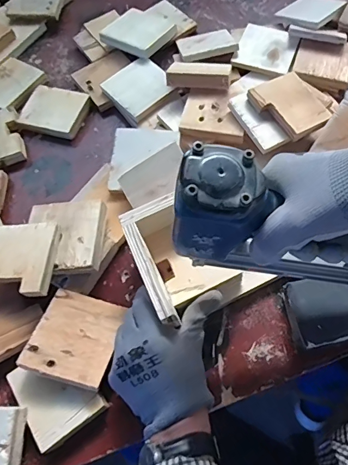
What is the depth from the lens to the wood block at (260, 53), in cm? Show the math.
Edge pixels: (238, 42), (294, 57)
Real size across the line of sight ≈ 9.3 cm
Size in pixels = √((294 − 238)² + (57 − 42)²) = 58 px
Focal length ≈ 410 px
Depth = focal length × real size / size in pixels = 410 × 9.3 / 58 = 65.7 cm
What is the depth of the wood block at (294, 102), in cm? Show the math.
Edge pixels: (266, 81), (320, 128)
Real size across the line of sight ≈ 9.8 cm
Size in pixels = √((320 − 266)² + (128 − 81)²) = 72 px
Depth = focal length × real size / size in pixels = 410 × 9.8 / 72 = 55.8 cm
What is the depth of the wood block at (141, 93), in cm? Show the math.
Edge pixels: (117, 109), (163, 70)
Real size across the line of sight ≈ 9.2 cm
Size in pixels = √((163 − 117)² + (109 − 70)²) = 60 px
Depth = focal length × real size / size in pixels = 410 × 9.2 / 60 = 62.9 cm
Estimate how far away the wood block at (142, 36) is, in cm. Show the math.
Edge pixels: (99, 35), (176, 26)
Real size across the line of sight ≈ 12.8 cm
Size in pixels = √((176 − 99)² + (35 − 26)²) = 78 px
Depth = focal length × real size / size in pixels = 410 × 12.8 / 78 = 67.3 cm
